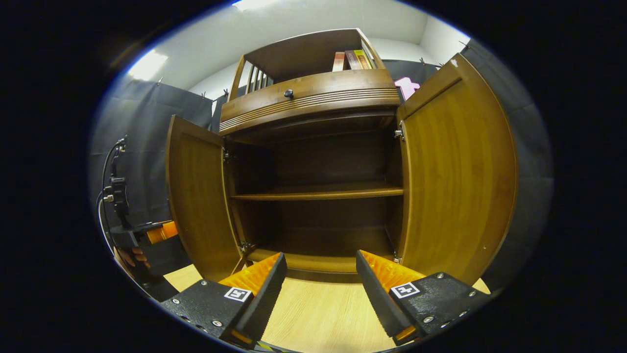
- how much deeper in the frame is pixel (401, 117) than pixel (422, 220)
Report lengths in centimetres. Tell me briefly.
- by 5.4 centimeters
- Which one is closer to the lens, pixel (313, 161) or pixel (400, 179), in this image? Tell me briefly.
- It's pixel (400, 179).
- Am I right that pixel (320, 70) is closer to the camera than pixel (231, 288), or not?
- no
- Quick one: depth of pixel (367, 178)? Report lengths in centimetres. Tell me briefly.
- Somewhere near 73.7 centimeters.
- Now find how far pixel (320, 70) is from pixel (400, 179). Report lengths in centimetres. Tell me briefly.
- Approximately 92.1 centimeters.
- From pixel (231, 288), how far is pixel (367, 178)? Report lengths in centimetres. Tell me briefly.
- It's about 74.4 centimeters.
